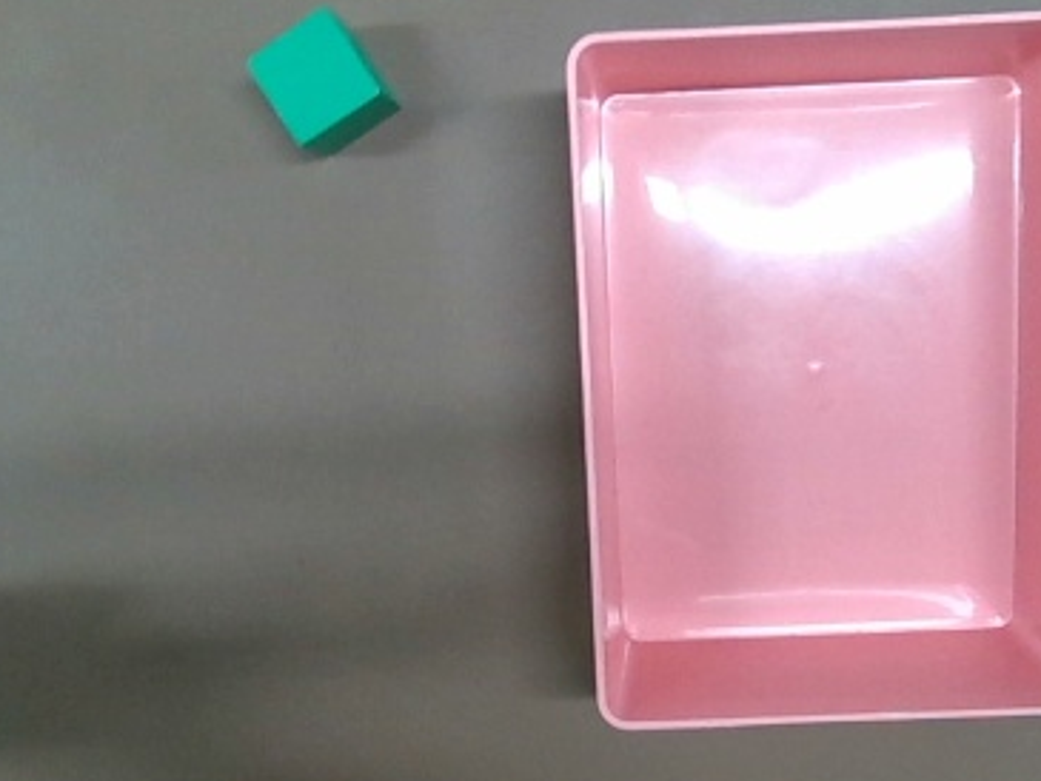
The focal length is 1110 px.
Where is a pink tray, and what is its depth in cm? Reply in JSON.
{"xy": [845, 229], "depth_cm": 58.3}
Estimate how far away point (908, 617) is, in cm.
61.9
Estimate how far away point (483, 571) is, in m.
0.62
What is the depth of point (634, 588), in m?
0.62
